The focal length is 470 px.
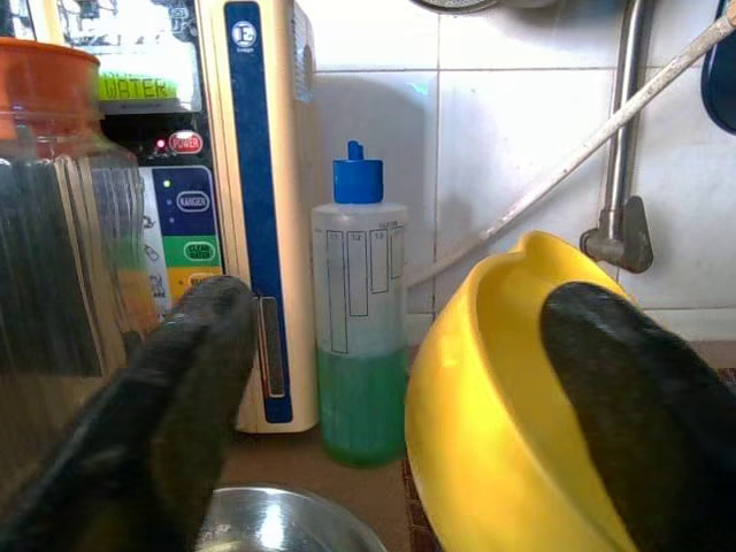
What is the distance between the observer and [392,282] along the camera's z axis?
0.277m

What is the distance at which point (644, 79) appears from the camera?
0.413 meters

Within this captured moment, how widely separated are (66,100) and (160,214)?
0.248 ft

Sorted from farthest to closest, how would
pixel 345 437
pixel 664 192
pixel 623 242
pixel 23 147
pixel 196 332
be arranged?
1. pixel 664 192
2. pixel 623 242
3. pixel 345 437
4. pixel 23 147
5. pixel 196 332

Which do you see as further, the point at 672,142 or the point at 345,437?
the point at 672,142

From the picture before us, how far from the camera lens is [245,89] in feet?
0.813

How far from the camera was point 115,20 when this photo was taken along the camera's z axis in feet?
0.788

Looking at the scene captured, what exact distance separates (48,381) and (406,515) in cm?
20.6

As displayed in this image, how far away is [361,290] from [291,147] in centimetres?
9.1

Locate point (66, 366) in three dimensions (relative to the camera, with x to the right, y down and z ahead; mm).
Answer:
(-153, 46, 230)

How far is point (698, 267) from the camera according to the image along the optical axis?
0.475m

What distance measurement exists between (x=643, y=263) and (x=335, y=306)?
0.933 ft

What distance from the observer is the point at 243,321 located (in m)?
0.089

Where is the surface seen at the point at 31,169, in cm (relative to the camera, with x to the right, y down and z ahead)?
(-14.4, -4.5, 19.5)

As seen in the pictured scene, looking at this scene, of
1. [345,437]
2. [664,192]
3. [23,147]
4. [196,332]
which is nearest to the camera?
[196,332]

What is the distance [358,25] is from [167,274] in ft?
0.931

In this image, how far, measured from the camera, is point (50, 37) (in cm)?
24.2

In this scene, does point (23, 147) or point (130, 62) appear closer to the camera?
point (23, 147)

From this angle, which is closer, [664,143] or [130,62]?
[130,62]

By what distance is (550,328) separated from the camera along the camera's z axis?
3.78 inches

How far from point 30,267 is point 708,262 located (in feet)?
1.878

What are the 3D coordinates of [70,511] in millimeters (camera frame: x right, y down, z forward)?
(-33, 26, 50)

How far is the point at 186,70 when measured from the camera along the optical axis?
246 mm
